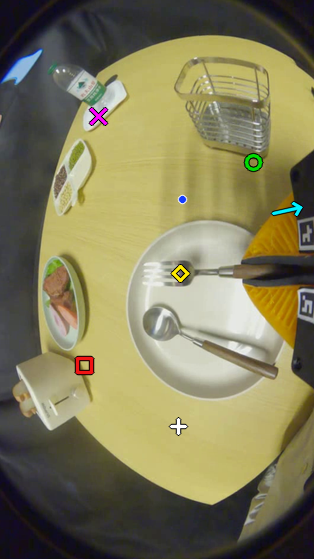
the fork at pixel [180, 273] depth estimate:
17 centimetres.
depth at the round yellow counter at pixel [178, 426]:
27 centimetres.
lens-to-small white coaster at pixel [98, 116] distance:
32 centimetres.
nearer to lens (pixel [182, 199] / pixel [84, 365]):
Pixel [182, 199].
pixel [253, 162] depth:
18 centimetres.
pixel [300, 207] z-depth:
5 centimetres.
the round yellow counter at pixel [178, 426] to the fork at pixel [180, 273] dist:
29 centimetres.
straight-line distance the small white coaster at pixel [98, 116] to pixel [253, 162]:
42 centimetres.
